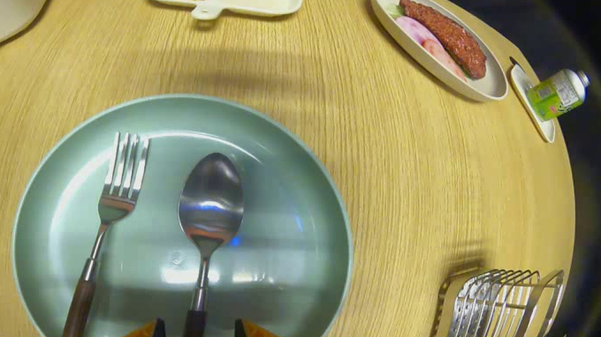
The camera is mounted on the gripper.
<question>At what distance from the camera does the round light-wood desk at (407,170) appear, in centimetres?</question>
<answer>22.8</answer>
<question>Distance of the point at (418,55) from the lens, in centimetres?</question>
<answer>26.0</answer>
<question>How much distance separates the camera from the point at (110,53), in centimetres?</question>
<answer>19.5</answer>
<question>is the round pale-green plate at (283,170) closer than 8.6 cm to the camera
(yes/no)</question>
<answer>no</answer>
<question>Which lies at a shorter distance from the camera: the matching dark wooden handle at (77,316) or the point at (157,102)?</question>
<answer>matching dark wooden handle at (77,316)</answer>
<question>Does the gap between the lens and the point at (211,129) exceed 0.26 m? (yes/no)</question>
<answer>no</answer>
